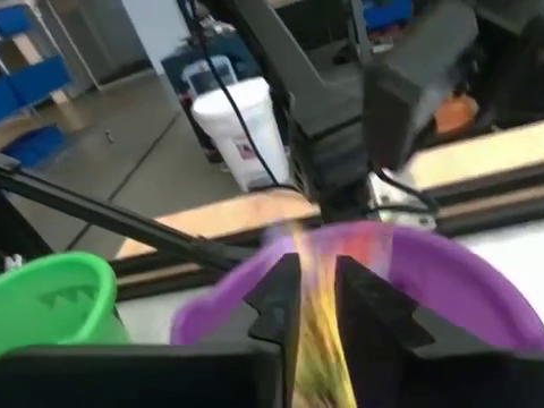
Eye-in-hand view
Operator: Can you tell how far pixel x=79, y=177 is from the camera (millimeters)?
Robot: I'd say 3482mm.
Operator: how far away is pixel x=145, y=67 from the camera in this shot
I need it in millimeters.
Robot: 4836mm.
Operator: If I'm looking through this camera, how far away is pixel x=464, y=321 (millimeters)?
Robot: It's 176mm away.
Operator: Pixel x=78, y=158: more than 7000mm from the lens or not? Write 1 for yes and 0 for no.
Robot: 0
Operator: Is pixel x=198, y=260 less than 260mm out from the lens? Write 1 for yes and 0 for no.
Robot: 0
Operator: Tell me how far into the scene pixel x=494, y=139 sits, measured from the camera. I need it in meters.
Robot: Close to 0.469m.
